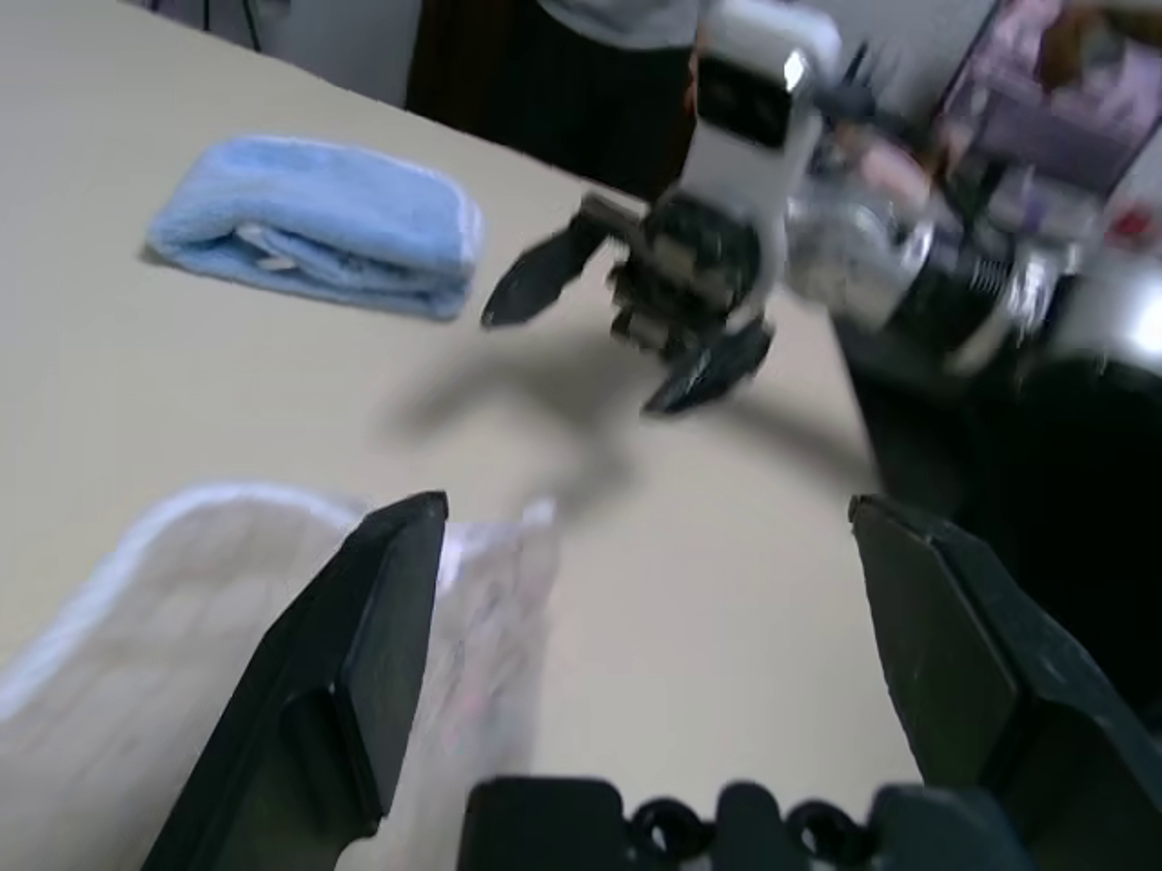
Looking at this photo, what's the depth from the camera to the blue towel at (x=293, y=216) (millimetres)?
386 mm, roughly.
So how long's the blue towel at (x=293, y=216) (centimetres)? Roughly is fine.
Around 16 cm, longest side.
